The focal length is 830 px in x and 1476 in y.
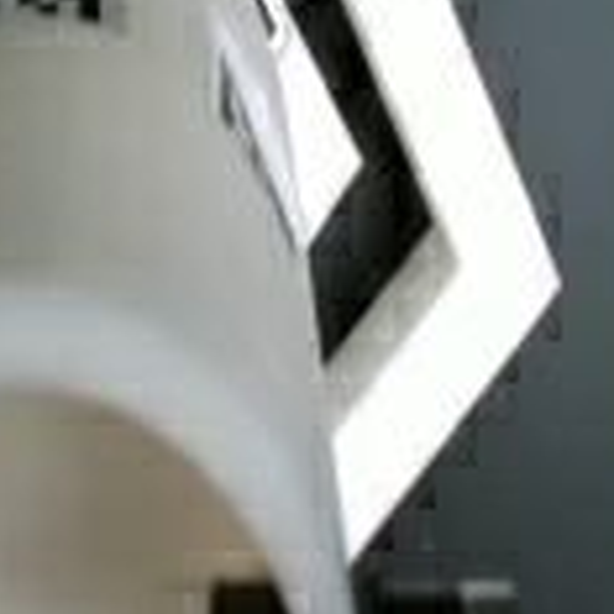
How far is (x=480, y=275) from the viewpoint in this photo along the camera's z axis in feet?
0.745

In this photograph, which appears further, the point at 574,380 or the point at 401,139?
the point at 574,380

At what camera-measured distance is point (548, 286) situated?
230 mm

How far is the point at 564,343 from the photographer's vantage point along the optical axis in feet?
0.868

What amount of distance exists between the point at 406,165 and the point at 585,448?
0.260 ft

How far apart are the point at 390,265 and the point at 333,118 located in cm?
3.2

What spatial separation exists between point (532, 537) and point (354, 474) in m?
0.074

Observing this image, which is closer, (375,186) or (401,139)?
(401,139)

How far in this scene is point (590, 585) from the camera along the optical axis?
10.95 inches

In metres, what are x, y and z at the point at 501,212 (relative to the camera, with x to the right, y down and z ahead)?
(0.052, -0.014, 0.225)

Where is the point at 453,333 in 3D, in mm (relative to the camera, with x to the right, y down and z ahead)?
(40, 4, 229)

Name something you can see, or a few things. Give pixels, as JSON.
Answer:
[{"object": "shade", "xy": [49, 207]}]

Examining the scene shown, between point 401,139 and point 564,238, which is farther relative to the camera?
point 564,238

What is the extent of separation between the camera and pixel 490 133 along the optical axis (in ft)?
0.725

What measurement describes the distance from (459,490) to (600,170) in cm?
7.1

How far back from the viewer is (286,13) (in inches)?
9.25

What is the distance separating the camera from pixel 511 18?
247 millimetres

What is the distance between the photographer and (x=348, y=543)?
0.771 ft
